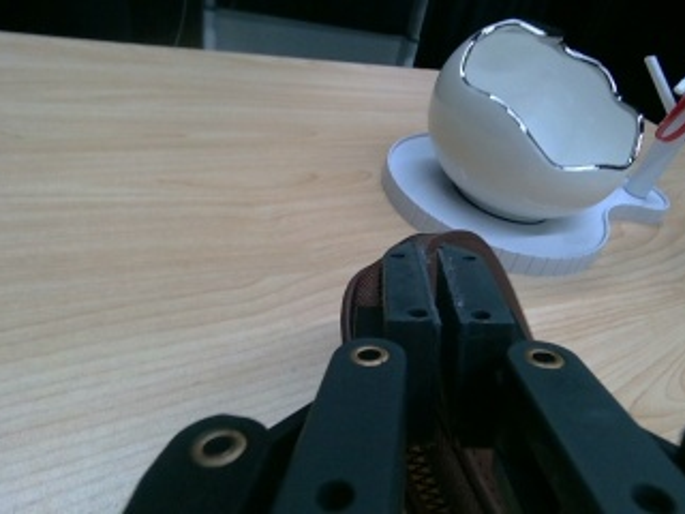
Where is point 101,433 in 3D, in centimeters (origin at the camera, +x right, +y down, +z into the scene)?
(-8.1, 6.0, 16.5)

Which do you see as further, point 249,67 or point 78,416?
point 249,67

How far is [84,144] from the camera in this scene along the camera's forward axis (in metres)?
0.299

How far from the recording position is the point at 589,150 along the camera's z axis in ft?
0.940

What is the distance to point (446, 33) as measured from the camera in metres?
2.128

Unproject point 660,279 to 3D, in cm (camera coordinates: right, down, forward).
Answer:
(22.2, 1.6, 30.4)

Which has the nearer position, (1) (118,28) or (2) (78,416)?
(2) (78,416)

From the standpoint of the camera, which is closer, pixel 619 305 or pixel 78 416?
pixel 78 416

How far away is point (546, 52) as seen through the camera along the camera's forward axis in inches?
11.69

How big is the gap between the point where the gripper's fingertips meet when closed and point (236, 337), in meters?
0.117

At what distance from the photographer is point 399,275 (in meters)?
0.095

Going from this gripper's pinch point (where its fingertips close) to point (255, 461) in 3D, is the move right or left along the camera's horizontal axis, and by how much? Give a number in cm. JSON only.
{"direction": "left", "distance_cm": 3.0}

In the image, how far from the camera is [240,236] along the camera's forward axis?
0.848 feet

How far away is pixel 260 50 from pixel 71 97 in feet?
4.864

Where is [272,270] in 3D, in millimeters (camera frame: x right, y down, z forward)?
(-35, 7, 242)

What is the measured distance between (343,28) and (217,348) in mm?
1764

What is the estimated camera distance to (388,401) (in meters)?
0.061

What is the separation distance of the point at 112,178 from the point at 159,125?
7.5cm

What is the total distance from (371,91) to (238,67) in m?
0.132

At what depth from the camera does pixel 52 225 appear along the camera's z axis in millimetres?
239

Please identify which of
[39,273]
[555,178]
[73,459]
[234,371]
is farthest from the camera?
[555,178]

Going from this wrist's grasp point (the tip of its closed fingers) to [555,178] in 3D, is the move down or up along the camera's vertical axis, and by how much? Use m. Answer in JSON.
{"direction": "up", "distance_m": 0.051}

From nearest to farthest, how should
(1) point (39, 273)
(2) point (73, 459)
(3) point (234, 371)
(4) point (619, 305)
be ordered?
(2) point (73, 459)
(3) point (234, 371)
(1) point (39, 273)
(4) point (619, 305)

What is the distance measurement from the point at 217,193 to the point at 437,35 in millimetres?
2154

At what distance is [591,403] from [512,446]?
1.7 cm

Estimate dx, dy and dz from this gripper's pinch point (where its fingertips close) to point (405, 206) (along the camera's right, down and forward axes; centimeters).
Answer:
(2.2, -4.0, 18.8)

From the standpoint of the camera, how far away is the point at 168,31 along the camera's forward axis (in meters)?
1.761
